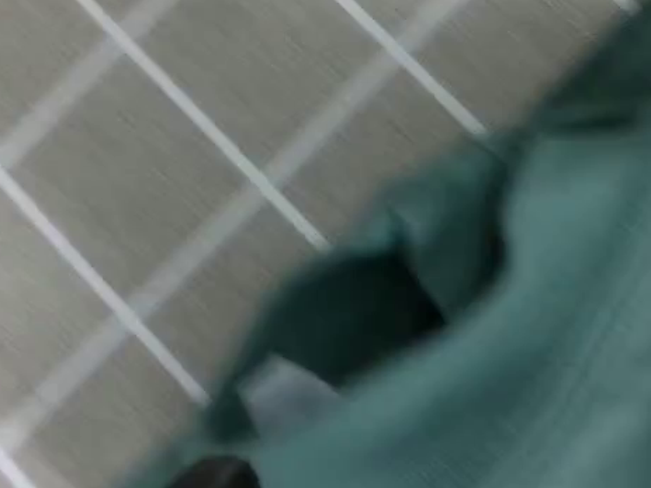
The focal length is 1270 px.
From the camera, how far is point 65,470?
27.9 centimetres

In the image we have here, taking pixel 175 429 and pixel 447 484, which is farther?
pixel 175 429

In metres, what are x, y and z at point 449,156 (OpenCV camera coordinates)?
(0.024, -0.017, 0.249)

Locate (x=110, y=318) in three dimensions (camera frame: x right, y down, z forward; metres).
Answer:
(-0.044, 0.016, 0.279)

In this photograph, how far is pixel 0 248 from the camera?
11.43 inches

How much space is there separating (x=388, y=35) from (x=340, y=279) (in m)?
0.055

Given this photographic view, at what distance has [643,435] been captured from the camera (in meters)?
0.205

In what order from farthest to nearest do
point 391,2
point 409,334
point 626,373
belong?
point 391,2
point 409,334
point 626,373

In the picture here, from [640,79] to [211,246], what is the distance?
9.6cm

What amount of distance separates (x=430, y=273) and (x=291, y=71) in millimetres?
65

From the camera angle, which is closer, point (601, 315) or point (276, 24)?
point (601, 315)

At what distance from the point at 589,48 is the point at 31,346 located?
0.437 ft

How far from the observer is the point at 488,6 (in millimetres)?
259

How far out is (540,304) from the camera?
0.681 feet

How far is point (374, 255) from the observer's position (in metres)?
0.241

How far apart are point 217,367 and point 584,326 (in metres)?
0.090

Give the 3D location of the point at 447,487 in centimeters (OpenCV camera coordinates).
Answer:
(2.0, 4.0, 21.1)

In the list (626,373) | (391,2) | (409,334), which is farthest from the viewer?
(391,2)

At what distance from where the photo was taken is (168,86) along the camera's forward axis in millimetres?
281

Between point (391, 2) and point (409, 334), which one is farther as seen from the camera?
point (391, 2)

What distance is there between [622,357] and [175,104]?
119mm

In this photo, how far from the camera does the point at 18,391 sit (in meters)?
0.284

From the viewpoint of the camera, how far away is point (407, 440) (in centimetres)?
21.2
